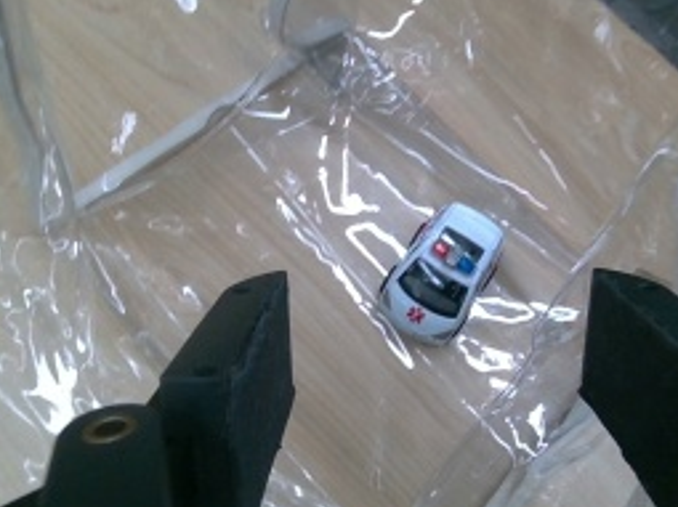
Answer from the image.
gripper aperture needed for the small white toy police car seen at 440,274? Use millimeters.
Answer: 36 millimeters
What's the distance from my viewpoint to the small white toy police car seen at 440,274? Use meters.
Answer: 0.253 meters
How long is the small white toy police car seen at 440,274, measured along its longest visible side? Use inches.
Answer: 2.5 inches
